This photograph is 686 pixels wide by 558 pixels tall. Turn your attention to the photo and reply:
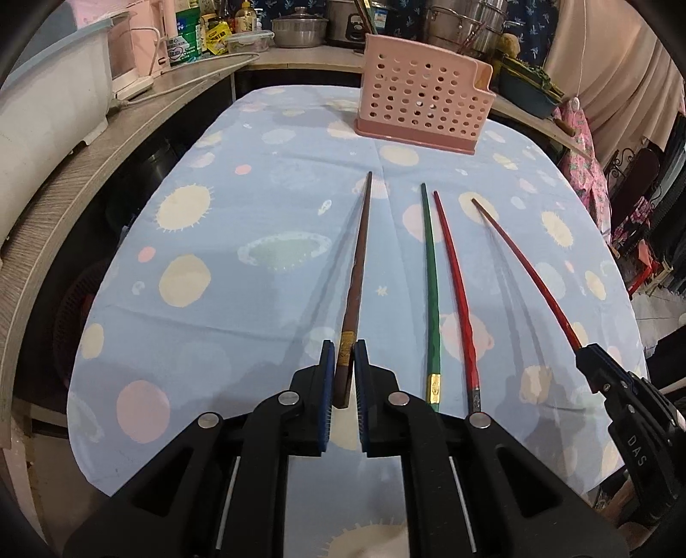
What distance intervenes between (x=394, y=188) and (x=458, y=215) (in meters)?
0.073

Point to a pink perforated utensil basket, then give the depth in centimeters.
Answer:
[422, 110], 28.1 centimeters

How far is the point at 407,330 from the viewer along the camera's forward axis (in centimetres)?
18.0

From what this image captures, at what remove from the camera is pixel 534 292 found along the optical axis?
0.683ft

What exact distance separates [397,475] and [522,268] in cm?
21.8

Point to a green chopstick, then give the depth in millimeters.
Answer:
(431,292), 195 millimeters

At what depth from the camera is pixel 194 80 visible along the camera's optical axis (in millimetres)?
290

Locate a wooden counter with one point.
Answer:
(64, 189)

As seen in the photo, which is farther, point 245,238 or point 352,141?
point 352,141

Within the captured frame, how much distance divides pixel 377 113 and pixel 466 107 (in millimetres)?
124

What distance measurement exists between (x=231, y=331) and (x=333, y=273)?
86 millimetres

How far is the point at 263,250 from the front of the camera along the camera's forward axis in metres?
0.204

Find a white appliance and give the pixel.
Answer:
(47, 99)

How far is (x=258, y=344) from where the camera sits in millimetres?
164

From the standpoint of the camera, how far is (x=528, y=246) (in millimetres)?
240

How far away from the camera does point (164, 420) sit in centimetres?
12.6

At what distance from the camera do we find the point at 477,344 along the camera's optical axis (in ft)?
0.581

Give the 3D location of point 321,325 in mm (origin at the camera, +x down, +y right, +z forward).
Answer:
(32, -15, 176)

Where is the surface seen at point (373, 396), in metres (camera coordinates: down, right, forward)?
(0.040, 0.010, 0.082)

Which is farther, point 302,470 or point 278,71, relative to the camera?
point 278,71

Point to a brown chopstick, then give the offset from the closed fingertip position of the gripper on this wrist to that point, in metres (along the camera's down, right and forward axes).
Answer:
(358,262), offset (-0.046, 0.010, 0.050)

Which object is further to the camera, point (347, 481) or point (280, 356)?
point (280, 356)
